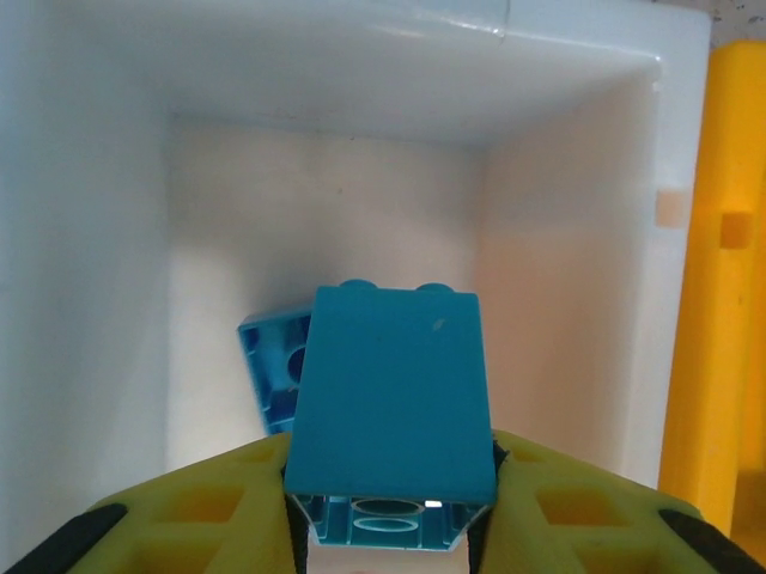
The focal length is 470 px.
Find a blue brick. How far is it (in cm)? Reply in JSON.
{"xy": [391, 433], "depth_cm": 7.3}
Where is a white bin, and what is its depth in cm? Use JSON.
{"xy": [211, 160], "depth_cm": 14.2}
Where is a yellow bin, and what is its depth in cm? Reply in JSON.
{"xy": [713, 453], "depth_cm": 9.0}
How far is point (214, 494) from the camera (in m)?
0.070
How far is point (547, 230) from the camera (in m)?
0.115
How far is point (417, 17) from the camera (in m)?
0.076
